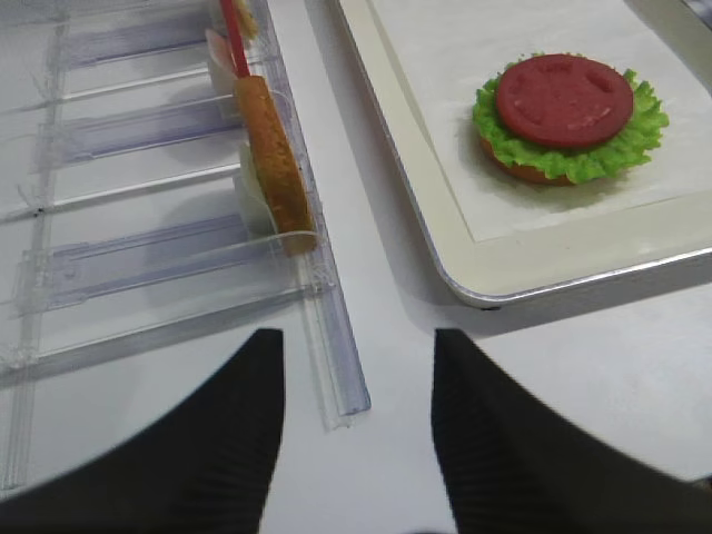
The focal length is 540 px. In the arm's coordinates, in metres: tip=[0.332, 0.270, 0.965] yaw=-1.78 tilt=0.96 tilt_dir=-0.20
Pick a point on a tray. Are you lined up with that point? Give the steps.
Tray: pixel (445, 268)
Spot straight below the gripper: (366, 497)
Gap right in the image ≈ 0.048 m
Gap up in the image ≈ 0.111 m
Image right, in the arm's axes = (cos(yaw), sin(yaw)) = (cos(-1.78), sin(-1.78)) = (-0.208, -0.978)
Image up, in the arm's axes = (-sin(yaw), cos(yaw)) = (0.978, -0.208)
Move = gap right × image right + gap up × image up = 0.048 × (-0.208, -0.978) + 0.111 × (0.978, -0.208) = (0.099, -0.070) m
Target = tip + move = (0.332, 0.270) + (0.099, -0.070) = (0.431, 0.200) m
Length of the move = √(0.099² + (-0.070)²) = 0.121 m
Lined up (within 0.02 m)? 0.121 ≥ 0.02, so no
